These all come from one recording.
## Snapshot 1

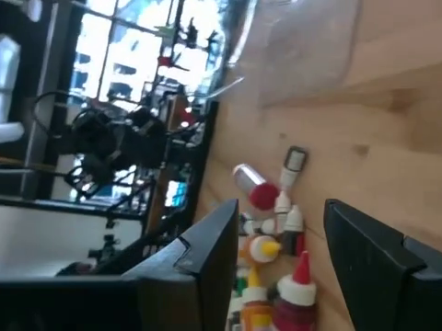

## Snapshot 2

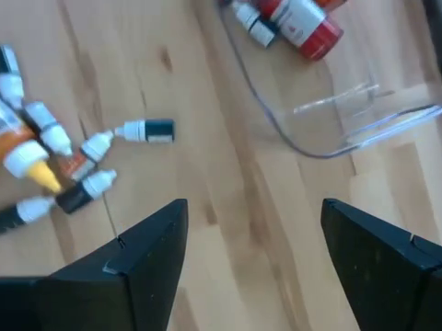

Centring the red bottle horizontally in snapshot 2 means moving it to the left.
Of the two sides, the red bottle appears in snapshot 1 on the right.
